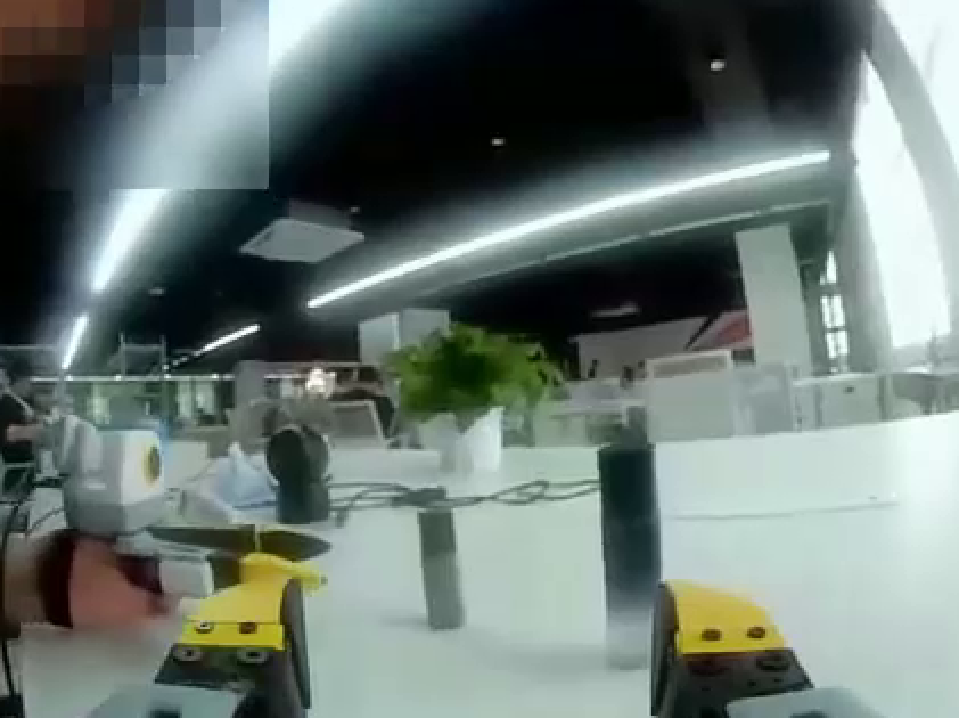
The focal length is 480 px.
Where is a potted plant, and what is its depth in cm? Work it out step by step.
Pixel: (461, 374)
Endpoints: (420, 426), (541, 349)
Span in the image = √((541 - 420)² + (426 - 349)²) = 143 px
True span ≈ 29.8 cm
Distance from the camera = focal length · true span / span in the image = 480 · 29.8 / 143 = 100.0 cm
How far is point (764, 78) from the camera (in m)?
2.37
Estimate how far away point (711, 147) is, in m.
3.21
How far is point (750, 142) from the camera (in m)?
3.09
